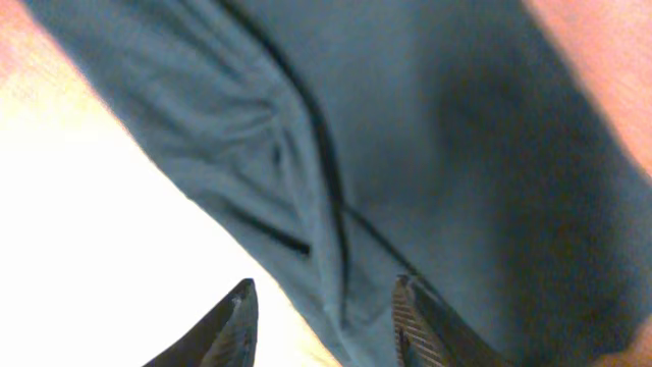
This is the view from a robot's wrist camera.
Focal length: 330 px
1. Estimate the vertical offset, in the gripper's frame, from the end-effector axis to the dark garment at [377, 130]. In centimeters, please. Return JSON. Use signs: + is up.
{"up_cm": 1.3}
2. need to line the fingers up with the dark garment at [377, 130], which way, left or right? Return JSON.
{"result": "right"}
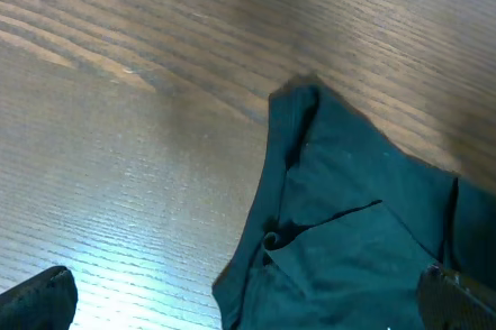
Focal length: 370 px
3. need to line the fingers up with the dark garment at [363, 216], which way, left or right? Return JSON.
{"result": "right"}
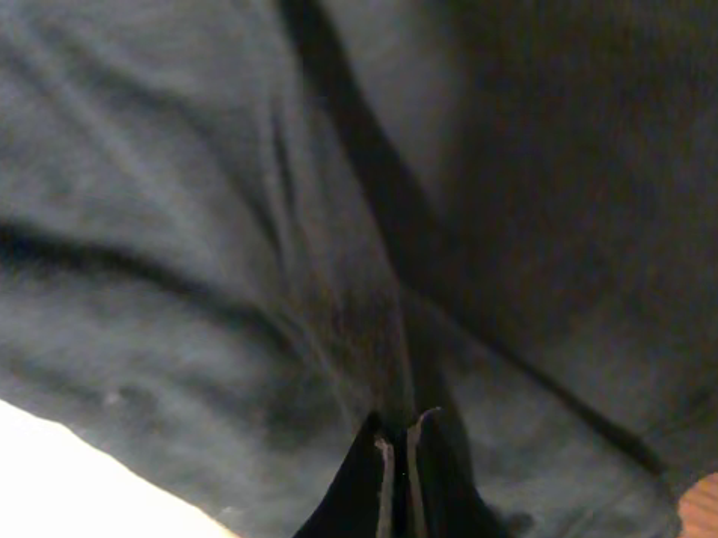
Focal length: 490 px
4. need to line the fingers up with the dark garment at [569, 261], which way, left or right? Return JSON.
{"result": "right"}
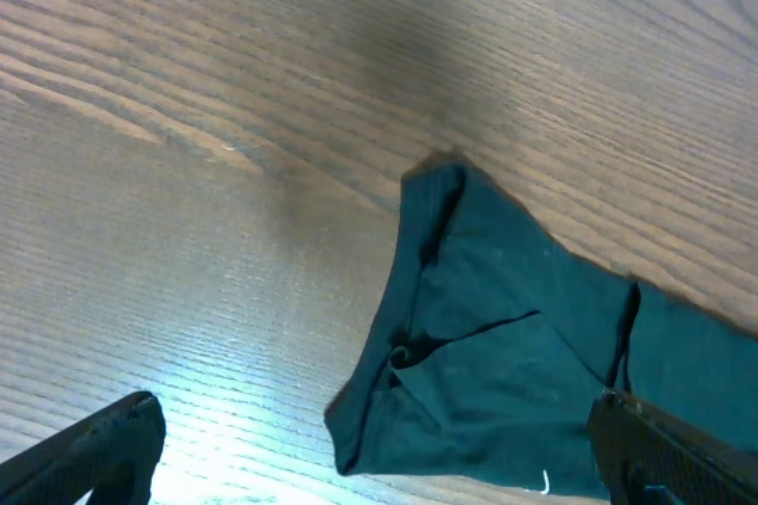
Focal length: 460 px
5. need to line the fingers up with the dark garment at [507, 323], which way, left or right? Return JSON.
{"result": "right"}
